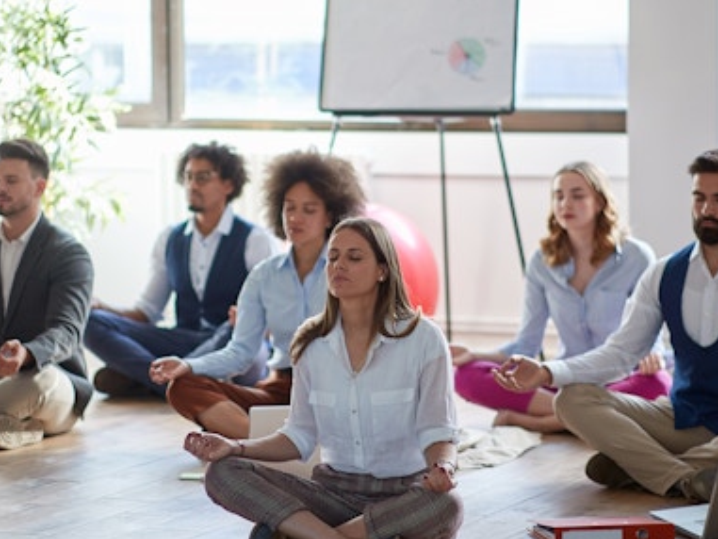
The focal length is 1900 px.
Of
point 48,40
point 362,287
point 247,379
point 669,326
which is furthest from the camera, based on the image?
point 48,40

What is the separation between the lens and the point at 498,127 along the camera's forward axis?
6995mm

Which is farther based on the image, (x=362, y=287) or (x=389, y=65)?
(x=389, y=65)

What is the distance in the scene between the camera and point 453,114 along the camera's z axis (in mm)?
6827

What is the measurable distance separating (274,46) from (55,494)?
146 inches

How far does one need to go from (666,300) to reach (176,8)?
399 cm

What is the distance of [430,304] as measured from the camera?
23.9 feet

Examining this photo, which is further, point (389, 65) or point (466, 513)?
point (389, 65)

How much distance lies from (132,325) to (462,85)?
1.48 m

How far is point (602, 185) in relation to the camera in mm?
5739

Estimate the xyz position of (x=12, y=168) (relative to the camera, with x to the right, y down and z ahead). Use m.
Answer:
(-1.03, -0.30, 5.63)

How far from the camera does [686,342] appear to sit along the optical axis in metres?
4.86

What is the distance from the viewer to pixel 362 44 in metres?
6.99

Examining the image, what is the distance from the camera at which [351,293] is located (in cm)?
411

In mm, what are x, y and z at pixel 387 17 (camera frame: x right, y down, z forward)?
(104, -923, 6958)

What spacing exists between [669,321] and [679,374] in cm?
17

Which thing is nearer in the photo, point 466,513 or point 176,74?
point 466,513

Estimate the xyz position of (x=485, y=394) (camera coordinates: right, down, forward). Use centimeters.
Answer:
(38, 38, 582)

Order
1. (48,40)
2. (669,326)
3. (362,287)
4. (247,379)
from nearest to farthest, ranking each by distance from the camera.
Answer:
(362,287)
(669,326)
(247,379)
(48,40)

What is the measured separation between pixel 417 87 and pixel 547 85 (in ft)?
3.44

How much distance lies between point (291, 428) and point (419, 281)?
2.94 meters

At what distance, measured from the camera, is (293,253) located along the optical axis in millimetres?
5440

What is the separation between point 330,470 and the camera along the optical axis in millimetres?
4219
